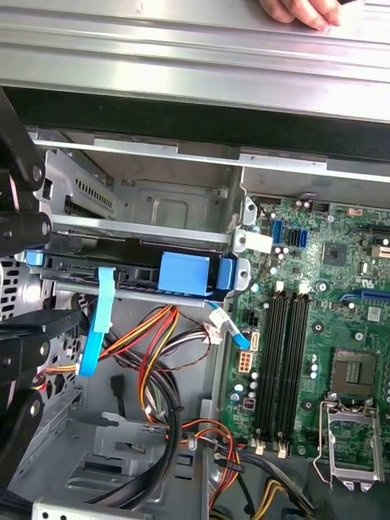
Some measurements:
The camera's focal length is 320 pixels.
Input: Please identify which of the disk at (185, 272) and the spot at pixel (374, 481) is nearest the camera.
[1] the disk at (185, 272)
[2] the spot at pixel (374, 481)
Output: 1
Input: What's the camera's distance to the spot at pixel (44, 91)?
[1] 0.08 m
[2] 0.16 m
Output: 2
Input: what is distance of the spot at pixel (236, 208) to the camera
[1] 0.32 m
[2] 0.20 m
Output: 2
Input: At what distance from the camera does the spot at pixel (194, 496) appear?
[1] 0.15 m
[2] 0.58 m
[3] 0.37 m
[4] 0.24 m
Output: 4
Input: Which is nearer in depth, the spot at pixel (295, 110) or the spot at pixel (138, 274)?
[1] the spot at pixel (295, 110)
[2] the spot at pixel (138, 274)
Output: 2
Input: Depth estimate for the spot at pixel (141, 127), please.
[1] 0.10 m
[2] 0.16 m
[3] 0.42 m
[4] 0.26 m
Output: 2
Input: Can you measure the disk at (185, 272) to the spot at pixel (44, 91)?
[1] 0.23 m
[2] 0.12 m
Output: 2
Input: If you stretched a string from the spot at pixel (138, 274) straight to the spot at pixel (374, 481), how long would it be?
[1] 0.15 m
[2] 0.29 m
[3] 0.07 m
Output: 2
